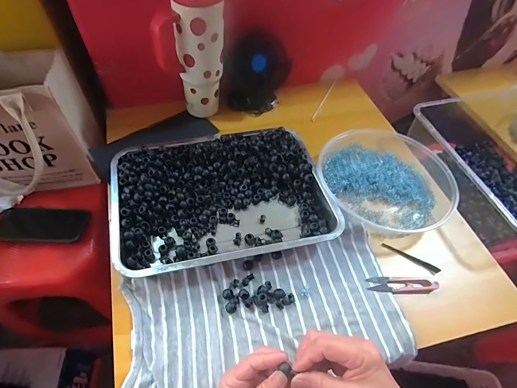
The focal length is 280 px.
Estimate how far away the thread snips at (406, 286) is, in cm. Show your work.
Edges: (366, 282), (438, 284)
Actual size across the view ~ 10.8 cm
Size in the image = sqrt((438 - 366)**2 + (284 - 282)**2) = 72 px
Depth = focal length * actual size / size in the image = 280 * 10.8 / 72 = 42.0 cm
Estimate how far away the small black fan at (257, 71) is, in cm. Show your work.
Edges: (257, 28), (257, 114)
Actual size across the view ~ 17.6 cm
Size in the image = 114 - 28 = 86 px
Depth = focal length * actual size / size in the image = 280 * 17.6 / 86 = 57.3 cm
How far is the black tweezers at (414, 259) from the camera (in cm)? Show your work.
Edges: (381, 244), (438, 272)
Actual size across the view ~ 10.2 cm
Size in the image = sqrt((438 - 381)**2 + (272 - 244)**2) = 64 px
Depth = focal length * actual size / size in the image = 280 * 10.2 / 64 = 44.6 cm
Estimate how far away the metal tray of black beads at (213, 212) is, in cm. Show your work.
Edges: (110, 258), (343, 213)
Actual size across the view ~ 39.6 cm
Size in the image = sqrt((343 - 110)**2 + (258 - 213)**2) = 237 px
Depth = focal length * actual size / size in the image = 280 * 39.6 / 237 = 46.8 cm
